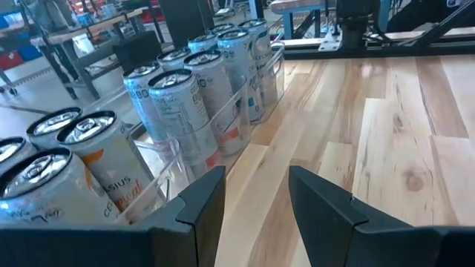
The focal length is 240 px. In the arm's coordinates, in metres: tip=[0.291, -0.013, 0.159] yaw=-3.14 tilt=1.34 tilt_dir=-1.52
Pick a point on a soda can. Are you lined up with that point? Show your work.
Soda can: at (43, 130)
Where the gripper would land if lowered vertically: below the image
Error right in the image ≈ -0.208 m
Error up in the image ≈ 0.116 m
Image right, in the arm's axes = (cos(yaw), sin(yaw)) = (cos(-3.14), sin(-3.14)) = (-1.000, -0.002)
Image up, in the arm's axes = (-sin(yaw), cos(yaw)) = (0.002, -1.000)
Move = error right * image right + error up * image up = -0.208 * (-1.000, -0.002) + 0.116 * (0.002, -1.000) = (0.208, -0.116) m
Goal = tip + move = (0.291, -0.013) + (0.208, -0.116) = (0.499, -0.129) m
Length of the move = sqrt(0.208^2 + (-0.116)^2) = 0.238 m
Lined up (within 0.02 m)? 0.238 >= 0.02, so no
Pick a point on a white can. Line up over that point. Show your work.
White can: at (94, 136)
Where the gripper would land if lowered vertically: below the image
Error right in the image ≈ -0.144 m
Error up in the image ≈ 0.094 m
Image right, in the arm's axes = (cos(yaw), sin(yaw)) = (cos(-3.14), sin(-3.14)) = (-1.000, -0.002)
Image up, in the arm's axes = (-sin(yaw), cos(yaw)) = (0.002, -1.000)
Move = error right * image right + error up * image up = -0.144 * (-1.000, -0.002) + 0.094 * (0.002, -1.000) = (0.144, -0.094) m
Goal = tip + move = (0.291, -0.013) + (0.144, -0.094) = (0.435, -0.107) m
Length of the move = sqrt(0.144^2 + (-0.094)^2) = 0.172 m
Lined up already (within 0.02 m)? 0.172 >= 0.02, so no
